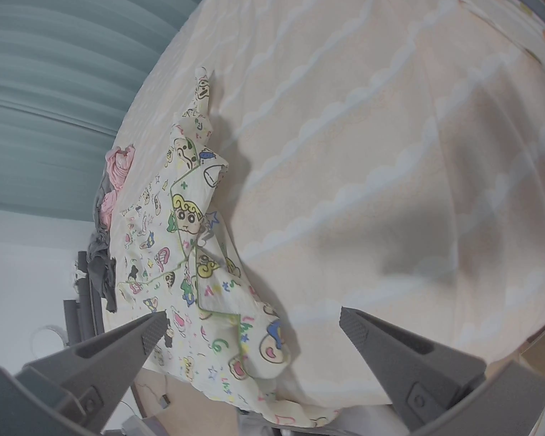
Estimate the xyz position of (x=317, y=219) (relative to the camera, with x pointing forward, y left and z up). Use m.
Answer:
(0.165, -0.040, -0.001)

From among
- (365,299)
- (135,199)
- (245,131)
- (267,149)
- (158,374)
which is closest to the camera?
(365,299)

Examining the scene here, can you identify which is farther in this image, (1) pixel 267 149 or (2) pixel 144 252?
(2) pixel 144 252

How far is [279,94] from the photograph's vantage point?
0.199m

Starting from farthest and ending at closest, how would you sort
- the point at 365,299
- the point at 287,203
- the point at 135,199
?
1. the point at 135,199
2. the point at 287,203
3. the point at 365,299

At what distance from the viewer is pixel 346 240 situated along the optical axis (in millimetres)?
148

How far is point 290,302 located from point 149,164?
0.505 metres

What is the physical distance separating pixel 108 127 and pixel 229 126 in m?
1.708

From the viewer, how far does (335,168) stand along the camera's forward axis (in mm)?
158

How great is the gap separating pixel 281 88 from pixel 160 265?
0.350m

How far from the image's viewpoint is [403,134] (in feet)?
0.409

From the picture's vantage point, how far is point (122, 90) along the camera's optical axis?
3.109ft

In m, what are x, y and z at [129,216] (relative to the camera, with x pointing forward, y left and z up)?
(0.430, 0.400, 0.006)

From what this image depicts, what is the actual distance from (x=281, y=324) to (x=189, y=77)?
549 millimetres

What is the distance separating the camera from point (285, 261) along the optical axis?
0.180m

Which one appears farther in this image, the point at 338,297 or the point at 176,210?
the point at 176,210

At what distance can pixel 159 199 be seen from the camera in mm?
341

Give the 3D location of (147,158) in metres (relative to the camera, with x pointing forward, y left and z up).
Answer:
(0.452, 0.359, 0.177)

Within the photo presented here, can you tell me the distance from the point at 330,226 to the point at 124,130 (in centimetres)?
127.2

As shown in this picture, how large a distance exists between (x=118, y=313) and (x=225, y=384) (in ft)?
2.218

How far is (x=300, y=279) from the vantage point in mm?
169

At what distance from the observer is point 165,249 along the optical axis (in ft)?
1.029

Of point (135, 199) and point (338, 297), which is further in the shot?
point (135, 199)
